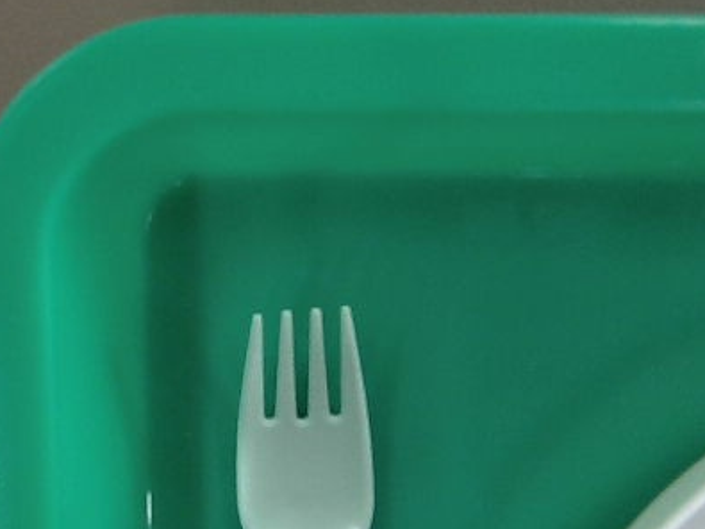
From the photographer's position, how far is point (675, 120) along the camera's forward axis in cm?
13.4

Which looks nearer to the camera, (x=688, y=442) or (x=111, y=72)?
(x=111, y=72)

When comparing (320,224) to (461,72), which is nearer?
(461,72)

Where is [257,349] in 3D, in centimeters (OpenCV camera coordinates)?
(-1.8, 1.6, 15.6)

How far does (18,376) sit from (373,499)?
0.069m

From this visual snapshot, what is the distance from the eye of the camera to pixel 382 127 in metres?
0.136

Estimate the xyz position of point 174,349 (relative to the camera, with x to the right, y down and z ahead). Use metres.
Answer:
(-0.034, 0.016, 0.156)

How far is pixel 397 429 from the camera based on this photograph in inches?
6.44

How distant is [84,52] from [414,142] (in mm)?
58

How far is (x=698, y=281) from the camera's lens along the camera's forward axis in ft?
0.548

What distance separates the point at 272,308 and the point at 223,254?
0.014 meters

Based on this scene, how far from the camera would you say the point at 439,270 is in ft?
0.528

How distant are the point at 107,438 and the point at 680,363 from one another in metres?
0.110

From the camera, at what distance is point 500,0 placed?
15.9 cm

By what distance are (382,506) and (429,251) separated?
5.1cm

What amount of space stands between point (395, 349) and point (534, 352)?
0.027m

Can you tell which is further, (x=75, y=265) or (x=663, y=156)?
(x=663, y=156)

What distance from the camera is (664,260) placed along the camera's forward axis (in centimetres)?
16.5

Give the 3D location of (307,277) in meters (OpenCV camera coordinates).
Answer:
(-0.009, 0.003, 0.158)

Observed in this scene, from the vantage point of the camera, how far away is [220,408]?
0.159 metres

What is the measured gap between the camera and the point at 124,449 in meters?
0.152
